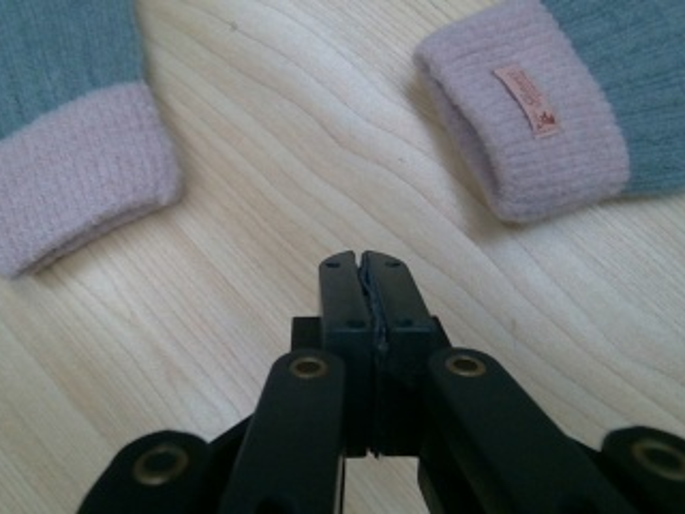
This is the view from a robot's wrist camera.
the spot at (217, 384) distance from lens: 173 mm
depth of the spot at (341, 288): 90 mm
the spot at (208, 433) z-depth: 170 mm
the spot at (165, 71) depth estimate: 191 mm
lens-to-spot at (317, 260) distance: 180 mm
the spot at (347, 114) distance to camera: 188 mm
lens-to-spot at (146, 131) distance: 175 mm
